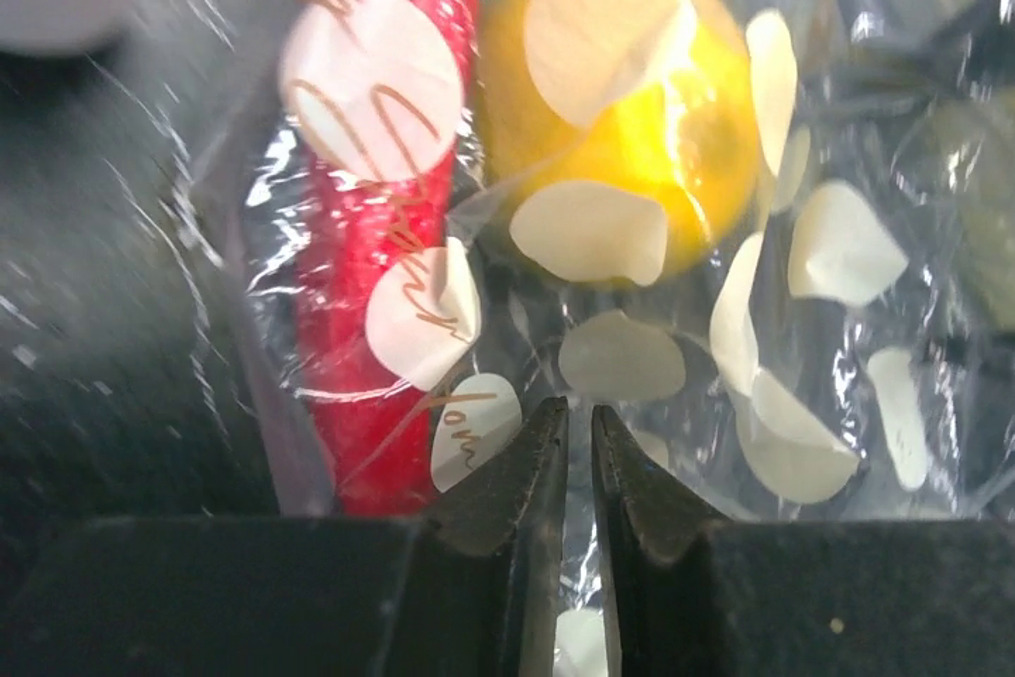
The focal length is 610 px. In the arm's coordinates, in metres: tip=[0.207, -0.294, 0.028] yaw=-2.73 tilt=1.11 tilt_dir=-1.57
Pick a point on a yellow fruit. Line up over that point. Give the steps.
Yellow fruit: at (666, 147)
Spot straight below the gripper: (577, 416)
Offset right in the image ≈ -0.010 m (measured in the arm's xy plane; from this camera angle, the point appears right of the landing spot)
Offset up in the image ≈ 0.051 m
Image right, in the arm's axes = (cos(yaw), sin(yaw)) = (cos(-2.73), sin(-2.73)) = (-0.916, -0.400)
Image up, in the arm's axes = (-sin(yaw), cos(yaw)) = (0.400, -0.916)
Move = offset right * image right + offset up * image up = -0.010 * (-0.916, -0.400) + 0.051 * (0.400, -0.916) = (0.030, -0.043) m
Target = tip + move = (0.207, -0.294) + (0.030, -0.043) = (0.237, -0.337) m
Length of the move = sqrt(0.030^2 + (-0.043)^2) = 0.052 m
Lined up before the move (within 0.02 m)? 0.052 >= 0.02, so no
